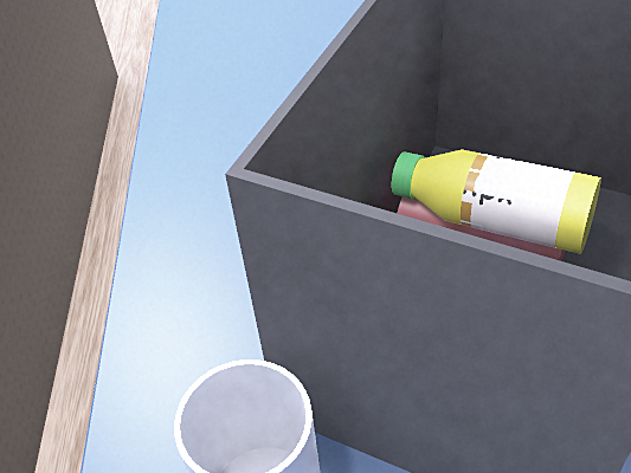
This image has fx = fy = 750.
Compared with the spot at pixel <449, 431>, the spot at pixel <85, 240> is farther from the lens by 48.2 inches.
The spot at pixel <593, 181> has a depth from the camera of 17.6 inches.
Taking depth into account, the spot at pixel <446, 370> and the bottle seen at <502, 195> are 5.4 inches apart.
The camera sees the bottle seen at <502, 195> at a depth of 18.0 inches.
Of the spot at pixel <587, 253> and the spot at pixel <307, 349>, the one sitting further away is the spot at pixel <587, 253>.
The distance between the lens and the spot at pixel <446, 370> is 14.5 inches.
